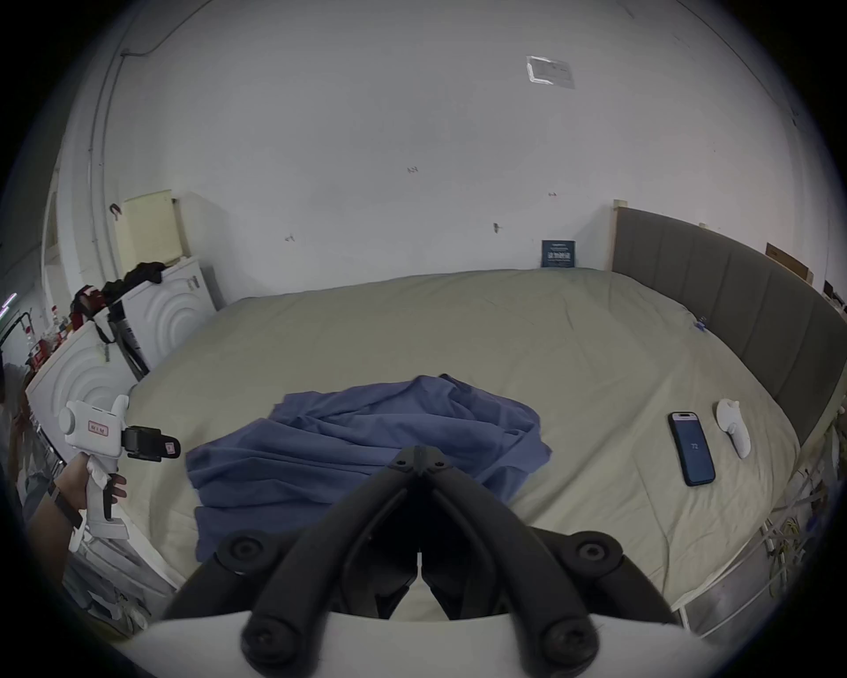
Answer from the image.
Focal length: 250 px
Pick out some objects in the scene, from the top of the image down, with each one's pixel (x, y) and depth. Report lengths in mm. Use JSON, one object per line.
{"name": "dark blue box", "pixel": [558, 254], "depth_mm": 1045}
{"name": "blue cloth", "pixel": [280, 472], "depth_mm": 280}

